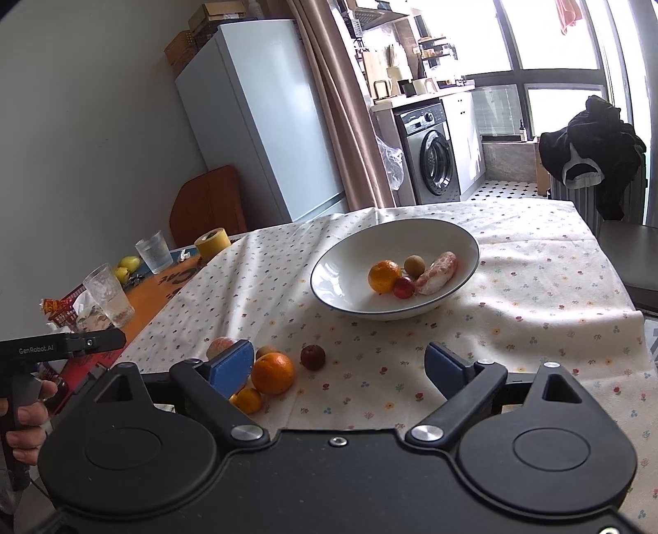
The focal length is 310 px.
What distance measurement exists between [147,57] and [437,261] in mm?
1619

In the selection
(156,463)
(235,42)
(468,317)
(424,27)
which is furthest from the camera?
(424,27)

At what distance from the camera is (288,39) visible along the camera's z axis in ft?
3.273

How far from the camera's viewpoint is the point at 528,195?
2046 millimetres

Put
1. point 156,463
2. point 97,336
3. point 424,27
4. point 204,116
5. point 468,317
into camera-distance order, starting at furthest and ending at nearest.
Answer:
point 424,27 → point 204,116 → point 468,317 → point 97,336 → point 156,463

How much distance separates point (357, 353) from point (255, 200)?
1072 mm

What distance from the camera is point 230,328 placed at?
1.262ft

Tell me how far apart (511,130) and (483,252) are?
263.0cm

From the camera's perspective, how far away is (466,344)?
26.4 centimetres

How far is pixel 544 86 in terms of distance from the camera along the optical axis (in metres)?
1.739

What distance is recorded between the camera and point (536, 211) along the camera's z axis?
42.3cm

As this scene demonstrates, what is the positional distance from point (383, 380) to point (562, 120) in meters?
2.787

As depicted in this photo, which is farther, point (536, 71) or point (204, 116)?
point (536, 71)

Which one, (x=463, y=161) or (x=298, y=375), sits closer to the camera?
(x=298, y=375)

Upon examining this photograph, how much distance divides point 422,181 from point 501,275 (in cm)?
156.1

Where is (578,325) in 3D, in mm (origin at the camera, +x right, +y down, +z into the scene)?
(219, 49, 213)

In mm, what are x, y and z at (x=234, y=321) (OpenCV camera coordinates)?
(-142, 68, 402)

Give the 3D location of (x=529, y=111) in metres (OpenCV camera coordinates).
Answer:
(1.631, -1.367, 1.972)

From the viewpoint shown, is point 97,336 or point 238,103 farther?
point 238,103

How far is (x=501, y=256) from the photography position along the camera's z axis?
352 millimetres

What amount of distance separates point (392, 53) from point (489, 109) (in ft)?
3.307

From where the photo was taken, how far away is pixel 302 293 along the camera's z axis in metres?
0.426

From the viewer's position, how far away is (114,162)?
105.1cm
